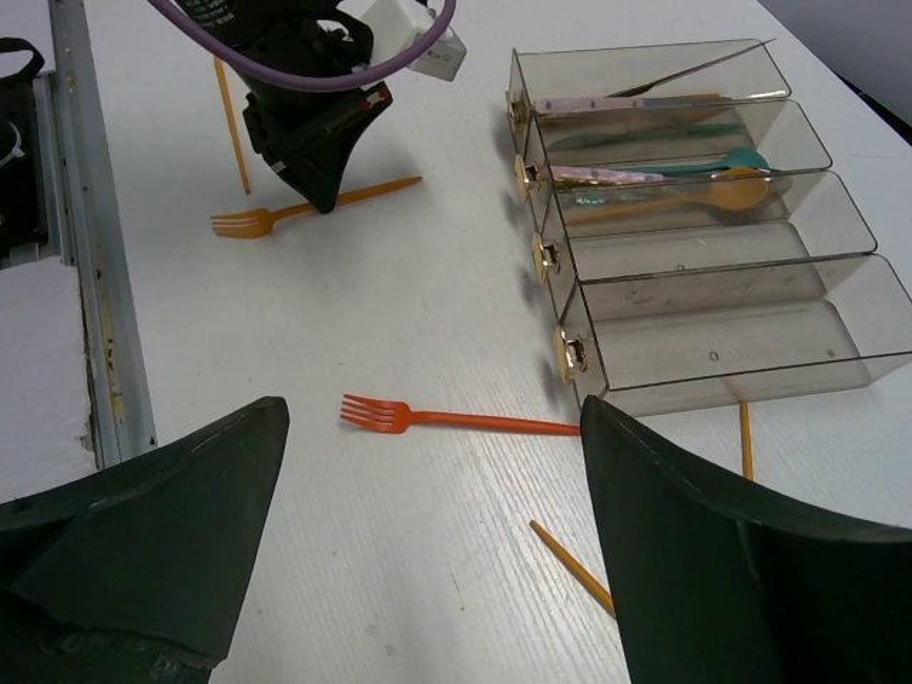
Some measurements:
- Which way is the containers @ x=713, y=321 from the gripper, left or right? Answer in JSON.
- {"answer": "right"}
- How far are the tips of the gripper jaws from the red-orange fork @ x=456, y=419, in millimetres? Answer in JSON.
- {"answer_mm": 236}
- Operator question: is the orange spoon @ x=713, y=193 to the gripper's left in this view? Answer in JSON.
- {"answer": false}
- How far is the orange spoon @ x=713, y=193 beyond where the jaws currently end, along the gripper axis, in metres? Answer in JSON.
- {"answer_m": 0.302}
